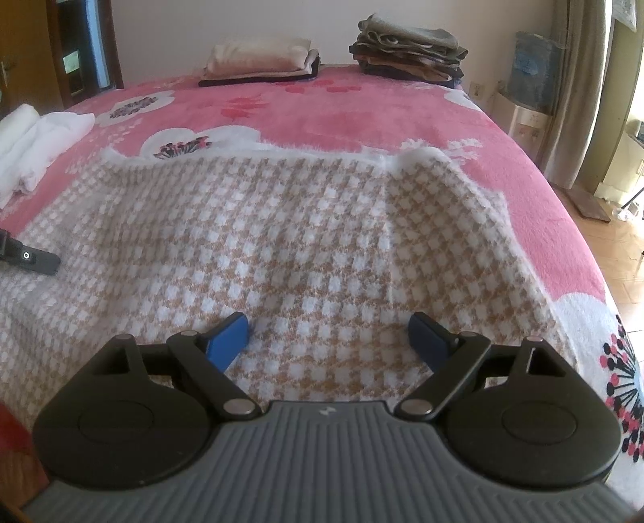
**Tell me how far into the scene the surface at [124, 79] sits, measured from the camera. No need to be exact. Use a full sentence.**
Measured from the camera, the surface at [124, 79] is 147 cm away.

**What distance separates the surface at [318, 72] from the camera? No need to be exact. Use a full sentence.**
Measured from the camera, the surface at [318, 72] is 62 cm away.

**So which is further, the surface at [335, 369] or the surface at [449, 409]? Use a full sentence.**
Between the surface at [335, 369] and the surface at [449, 409], the greater distance from the camera belongs to the surface at [335, 369].

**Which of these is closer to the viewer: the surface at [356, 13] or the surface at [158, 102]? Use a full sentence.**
Measured from the camera, the closer of the surface at [356, 13] and the surface at [158, 102] is the surface at [158, 102].

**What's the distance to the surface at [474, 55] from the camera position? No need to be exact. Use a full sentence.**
The photo places the surface at [474, 55] at a depth of 114 cm.

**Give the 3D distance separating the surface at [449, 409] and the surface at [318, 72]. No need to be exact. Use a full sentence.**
The distance separating the surface at [449, 409] and the surface at [318, 72] is roughly 74 cm.

